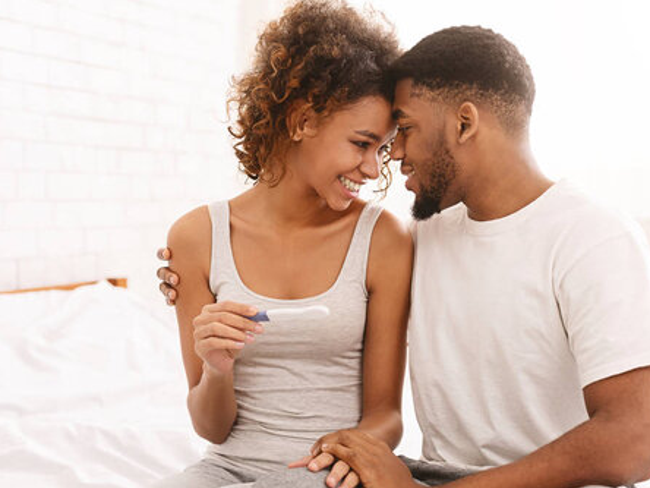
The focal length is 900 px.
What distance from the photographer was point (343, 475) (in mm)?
1092

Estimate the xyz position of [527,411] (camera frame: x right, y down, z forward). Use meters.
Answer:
(0.28, 0.23, 1.23)

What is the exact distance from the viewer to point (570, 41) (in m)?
3.28

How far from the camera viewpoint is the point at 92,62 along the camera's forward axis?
114 inches

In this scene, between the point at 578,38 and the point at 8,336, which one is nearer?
the point at 8,336

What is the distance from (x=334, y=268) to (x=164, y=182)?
1892 millimetres

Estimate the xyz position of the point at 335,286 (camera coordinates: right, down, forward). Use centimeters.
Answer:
(2, 7, 144)

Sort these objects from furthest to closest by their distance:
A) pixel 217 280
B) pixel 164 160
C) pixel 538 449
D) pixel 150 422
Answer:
pixel 164 160 > pixel 150 422 > pixel 217 280 > pixel 538 449

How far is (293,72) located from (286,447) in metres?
0.60

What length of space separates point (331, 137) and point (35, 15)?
1.58 metres

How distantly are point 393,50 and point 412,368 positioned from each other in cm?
53

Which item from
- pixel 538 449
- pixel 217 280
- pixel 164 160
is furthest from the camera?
pixel 164 160

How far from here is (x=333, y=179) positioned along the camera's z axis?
4.77 feet

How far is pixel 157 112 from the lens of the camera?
3185mm

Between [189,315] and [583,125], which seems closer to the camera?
[189,315]

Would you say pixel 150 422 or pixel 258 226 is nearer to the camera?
pixel 258 226

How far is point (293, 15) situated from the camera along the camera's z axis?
1.54 meters

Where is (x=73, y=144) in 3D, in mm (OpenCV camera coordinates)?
(-774, -307, 2816)

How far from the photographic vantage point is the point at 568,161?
3307 mm

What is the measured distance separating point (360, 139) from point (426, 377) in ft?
1.29

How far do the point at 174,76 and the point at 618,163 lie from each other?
1.64 m

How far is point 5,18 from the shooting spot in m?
2.58

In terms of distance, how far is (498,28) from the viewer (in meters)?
3.37
